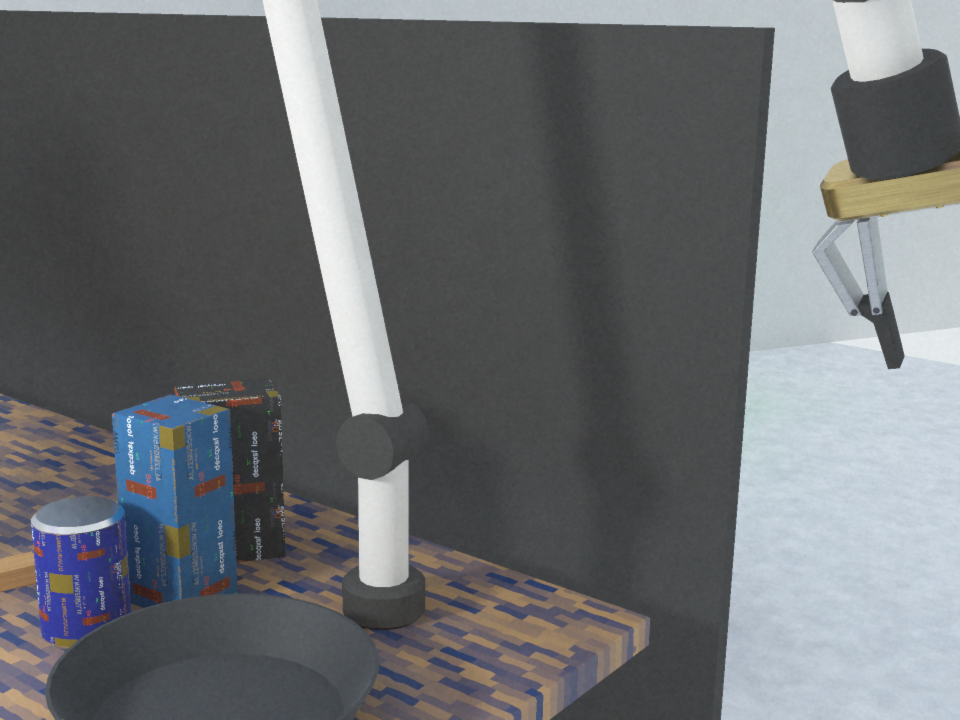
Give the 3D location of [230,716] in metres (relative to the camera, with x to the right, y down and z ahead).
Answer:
(-0.187, 0.266, 0.923)

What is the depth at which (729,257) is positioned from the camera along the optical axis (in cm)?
111.0

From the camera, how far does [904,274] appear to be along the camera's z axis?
17.655ft

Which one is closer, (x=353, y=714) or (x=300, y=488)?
(x=353, y=714)

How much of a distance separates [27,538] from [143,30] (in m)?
0.66

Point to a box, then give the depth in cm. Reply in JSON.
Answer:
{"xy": [176, 499], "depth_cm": 103.8}

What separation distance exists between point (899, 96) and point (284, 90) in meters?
0.49

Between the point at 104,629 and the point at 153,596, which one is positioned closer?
the point at 104,629

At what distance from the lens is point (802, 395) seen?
455.6cm

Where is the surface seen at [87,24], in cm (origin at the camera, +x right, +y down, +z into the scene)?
(-51.0, -43.6, 160.3)

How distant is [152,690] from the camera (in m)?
0.96

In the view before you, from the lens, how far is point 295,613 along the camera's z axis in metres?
1.01

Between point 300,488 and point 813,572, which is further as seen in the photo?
point 813,572

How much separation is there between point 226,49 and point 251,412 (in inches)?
20.44

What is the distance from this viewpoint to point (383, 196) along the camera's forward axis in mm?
1350

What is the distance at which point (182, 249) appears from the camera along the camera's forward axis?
5.182 ft

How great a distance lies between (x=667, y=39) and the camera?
110.3cm

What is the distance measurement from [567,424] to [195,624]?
0.43 m
